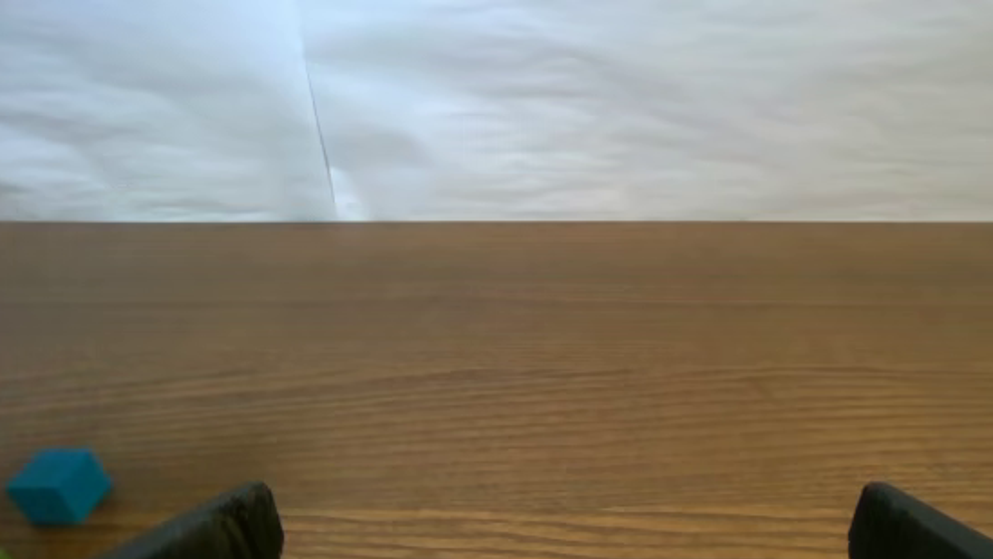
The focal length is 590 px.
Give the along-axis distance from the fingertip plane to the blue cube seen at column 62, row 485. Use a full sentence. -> The approach-axis offset between the TCP and the blue cube seen at column 62, row 485 is 14.5 cm.
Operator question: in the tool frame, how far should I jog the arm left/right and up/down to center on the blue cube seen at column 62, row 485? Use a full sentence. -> The gripper should go 25.4 cm to the left and 13.4 cm down.
